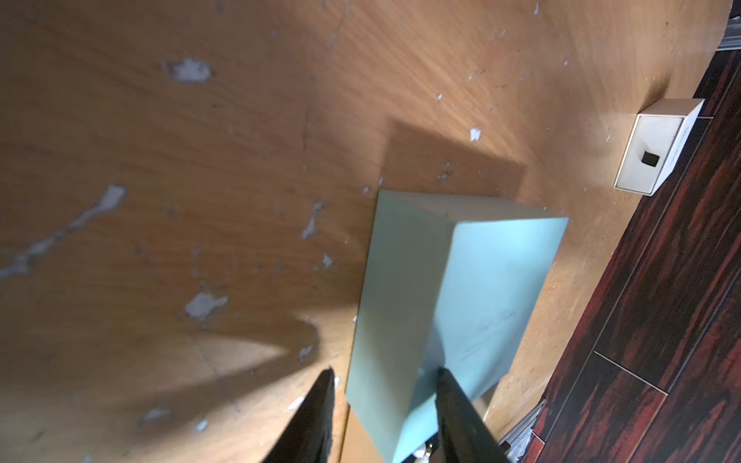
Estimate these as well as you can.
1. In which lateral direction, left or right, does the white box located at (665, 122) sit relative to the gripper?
Right.
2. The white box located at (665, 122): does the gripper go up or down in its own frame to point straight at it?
Up.
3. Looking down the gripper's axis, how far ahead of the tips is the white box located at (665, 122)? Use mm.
221mm.
